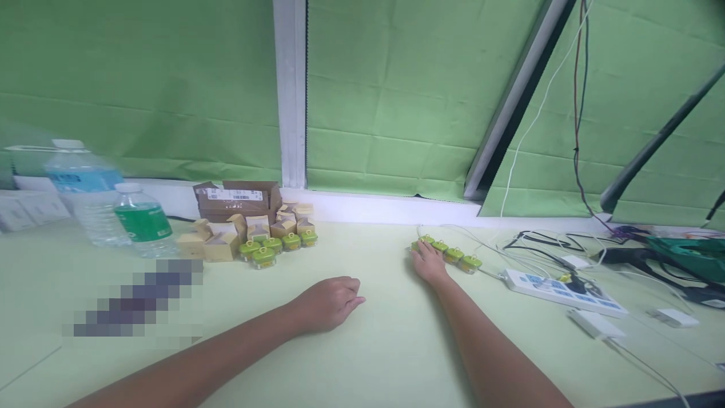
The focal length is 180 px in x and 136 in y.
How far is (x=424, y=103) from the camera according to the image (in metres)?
0.609

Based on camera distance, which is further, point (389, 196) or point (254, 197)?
point (389, 196)

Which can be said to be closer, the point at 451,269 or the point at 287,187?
the point at 451,269

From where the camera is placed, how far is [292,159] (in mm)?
669

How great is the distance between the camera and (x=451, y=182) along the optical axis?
84.7 centimetres

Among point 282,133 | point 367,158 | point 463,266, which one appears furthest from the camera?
point 367,158

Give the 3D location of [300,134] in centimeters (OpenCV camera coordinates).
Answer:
(-21.1, -31.7, 63.3)

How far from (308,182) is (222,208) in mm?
311

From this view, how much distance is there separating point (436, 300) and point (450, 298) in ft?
0.114

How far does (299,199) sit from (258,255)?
319mm

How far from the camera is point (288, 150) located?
653mm

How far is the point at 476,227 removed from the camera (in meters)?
0.798

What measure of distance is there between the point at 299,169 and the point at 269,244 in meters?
0.370

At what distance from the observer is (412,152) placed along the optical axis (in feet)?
2.346

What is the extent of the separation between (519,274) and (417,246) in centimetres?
28.8

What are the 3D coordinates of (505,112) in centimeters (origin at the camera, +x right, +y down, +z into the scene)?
(52.9, -45.2, 64.4)

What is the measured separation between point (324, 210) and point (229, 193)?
0.311 metres

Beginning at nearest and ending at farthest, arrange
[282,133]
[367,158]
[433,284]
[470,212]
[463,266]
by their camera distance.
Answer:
[433,284], [463,266], [282,133], [367,158], [470,212]

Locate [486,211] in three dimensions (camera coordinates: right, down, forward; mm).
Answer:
(551, 47, 786)

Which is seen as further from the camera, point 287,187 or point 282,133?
point 287,187

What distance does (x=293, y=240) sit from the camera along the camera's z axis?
521 mm

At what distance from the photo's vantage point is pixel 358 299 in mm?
335

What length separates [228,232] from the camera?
0.467 metres
